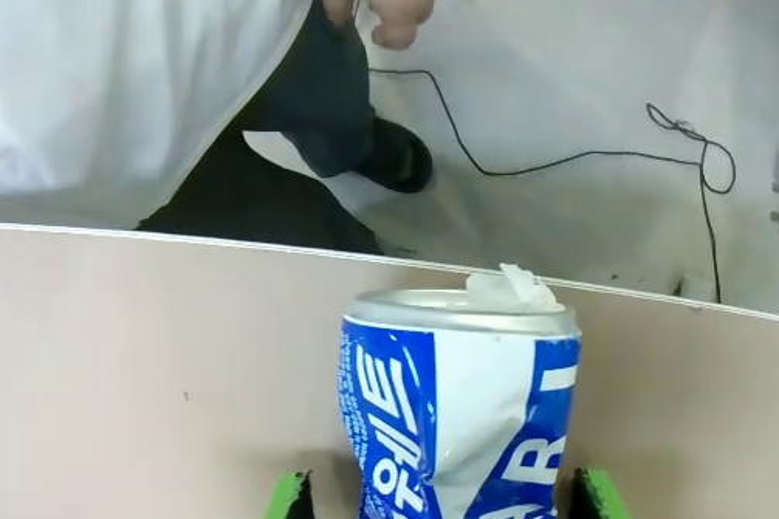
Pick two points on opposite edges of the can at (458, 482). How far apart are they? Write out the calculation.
Actual span ≈ 4.3 cm
Opposite edges: (360, 482), (555, 482)
Apparent span = 555 - 360 = 195 px
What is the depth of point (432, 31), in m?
0.960
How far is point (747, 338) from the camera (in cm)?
13.9
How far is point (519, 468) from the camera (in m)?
0.111
